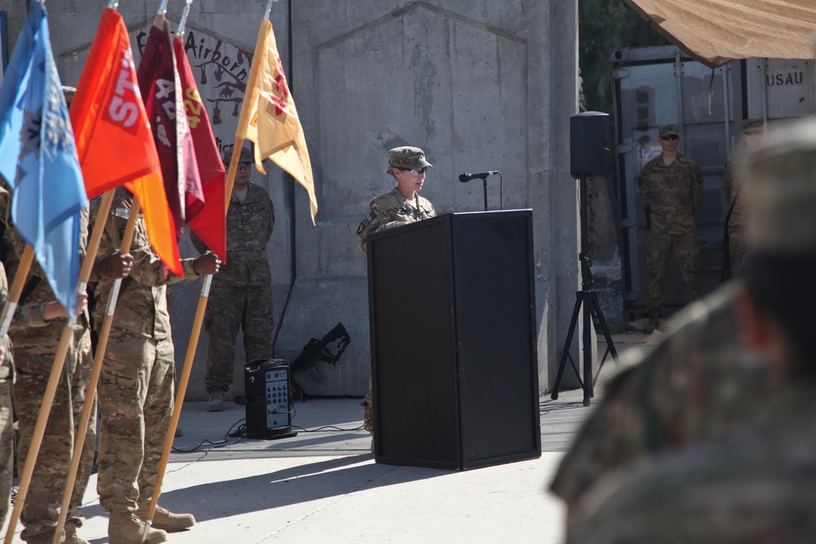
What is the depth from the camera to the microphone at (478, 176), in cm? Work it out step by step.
Edges: (458, 177), (499, 173)
Actual size parallel to the image plane ~ 28.2 cm
Apparent size = sqrt((499 - 458)**2 + (177 - 173)**2) = 41 px
Focal length ~ 1930 px
Distance = focal length * actual size / apparent size = 1930 * 28.2 / 41 = 1327.5 cm
